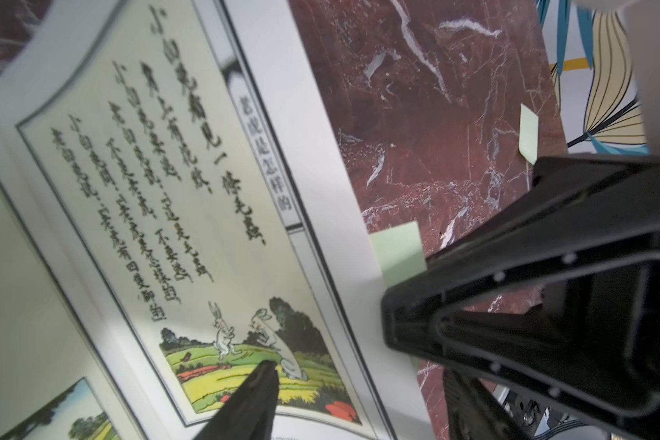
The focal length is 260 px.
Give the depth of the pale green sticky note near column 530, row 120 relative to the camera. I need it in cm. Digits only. 38.4
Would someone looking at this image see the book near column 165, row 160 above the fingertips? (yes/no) yes
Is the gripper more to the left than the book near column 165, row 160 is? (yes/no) no
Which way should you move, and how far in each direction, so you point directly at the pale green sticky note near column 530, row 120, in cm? right by 25.2, then up by 4.0
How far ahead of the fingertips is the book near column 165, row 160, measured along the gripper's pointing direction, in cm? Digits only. 1.0
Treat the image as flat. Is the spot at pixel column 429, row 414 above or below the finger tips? below
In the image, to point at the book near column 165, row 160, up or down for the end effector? up
